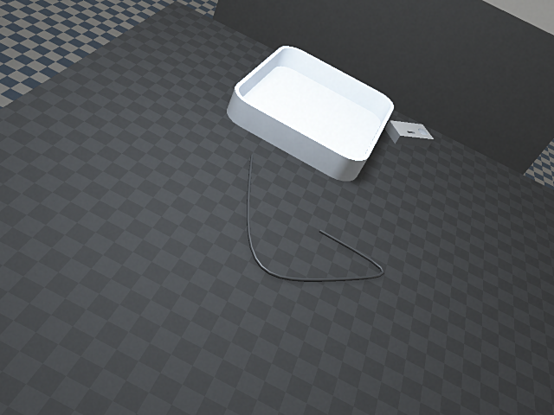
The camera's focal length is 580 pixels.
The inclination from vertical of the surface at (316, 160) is 0°.
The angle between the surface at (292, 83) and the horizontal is 0°.
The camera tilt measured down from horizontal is 38°.
